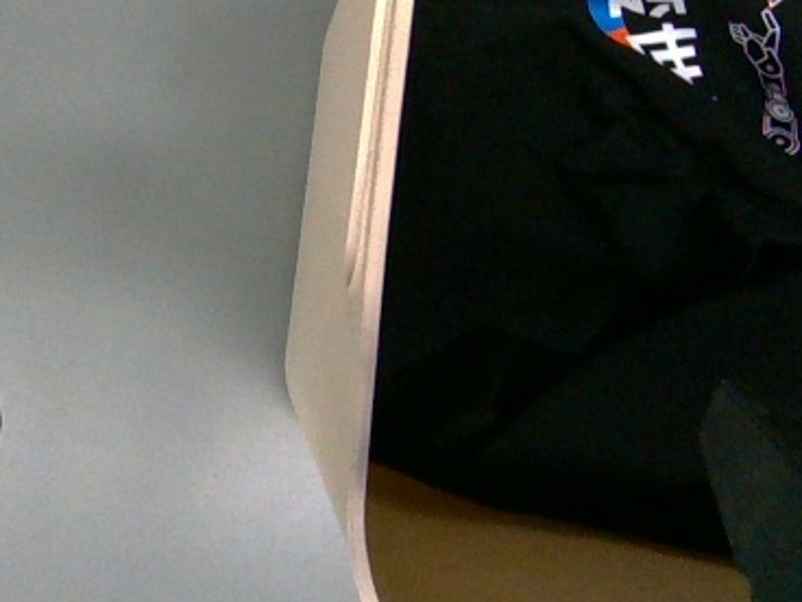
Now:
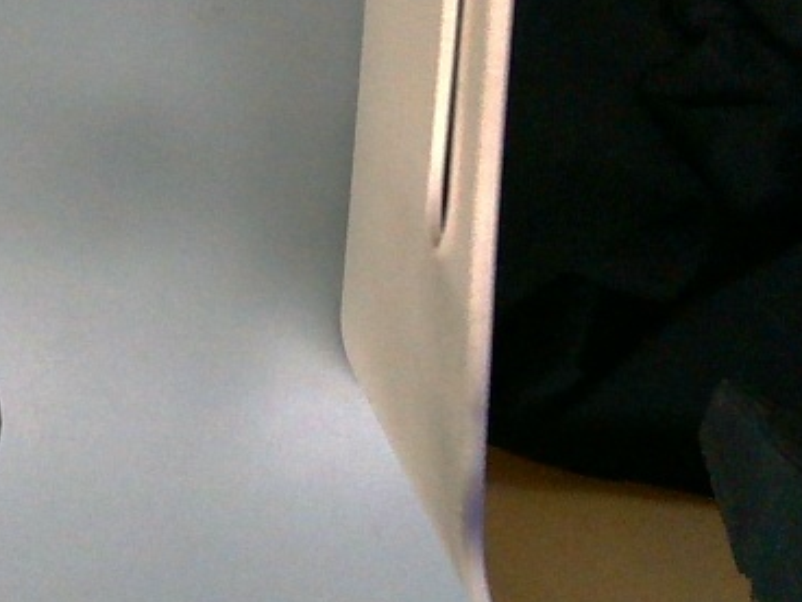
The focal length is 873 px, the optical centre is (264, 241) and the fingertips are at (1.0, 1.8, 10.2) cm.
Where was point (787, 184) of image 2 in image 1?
[681, 255]
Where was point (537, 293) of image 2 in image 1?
[459, 340]
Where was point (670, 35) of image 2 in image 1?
[583, 119]
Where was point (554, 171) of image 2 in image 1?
[474, 233]
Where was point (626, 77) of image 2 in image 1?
[543, 154]
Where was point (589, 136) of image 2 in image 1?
[507, 203]
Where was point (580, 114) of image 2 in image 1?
[501, 184]
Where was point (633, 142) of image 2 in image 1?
[547, 211]
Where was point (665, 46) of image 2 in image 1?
[578, 129]
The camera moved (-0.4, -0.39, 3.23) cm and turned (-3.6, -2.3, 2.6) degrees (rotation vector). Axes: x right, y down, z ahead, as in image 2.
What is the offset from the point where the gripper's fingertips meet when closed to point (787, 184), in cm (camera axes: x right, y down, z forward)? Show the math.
Match in image 1: (681, 255)
Lens distortion: small
With the camera's turn undone = (681, 255) rotated by (3.6, 2.3, -2.6) degrees = (725, 180)
Shift in x = 725 − 787 = -62 px
Pixels from centre = 725 − 264 = 461 px
Depth = (focal length × move right − pixels from centre × move ahead) ÷ shift = (873 × (-0.4) − 461 × 3.23) ÷ (-62) = (-349.2 − 1489.03) ÷ (-62) = -1838.23 ÷ (-62) = 29.6 cm
Right of the camera ≈ 17.9 cm
Down from the camera ≈ -2.0 cm
Offset = (right, down, depth) − fingertips = (17.9, -2.0, 29.6) − (1.0, 1.8, 10.2) = (16.9, -3.8, 19.4) cm
Is that point where the fingertips would close? no
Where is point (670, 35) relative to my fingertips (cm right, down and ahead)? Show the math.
Match in image 1: (583, 119)
Lens distortion: small
With the camera's turn undone = (583, 119) rotated by (3.6, 2.3, -2.6) degrees = (620, 45)
Shift in x = 620 − 670 = -50 px
Pixels from centre = 620 − 264 = 356 px
Depth = (focal length × move right − pixels from centre × move ahead) ÷ shift = (873 × (-0.4) − 356 × 3.23) ÷ (-50) = (-349.2 − 1149.88) ÷ (-50) = -1499.08 ÷ (-50) = 30.0 cm
Right of the camera = (x − centre x) × depth ÷ focal length = (670 − 264) × 30.0 ÷ 873 = 14.0 cm
Down from the camera = (y − centre y) × depth ÷ focal length = (35 − 241) × 30.0 ÷ 873 = -7.1 cm
Offset = (right, down, depth) − fingertips = (14.0, -7.1, 30.0) − (1.0, 1.8, 10.2) = (13.0, -8.9, 19.8) cm
Is that point where the fingertips would close? no
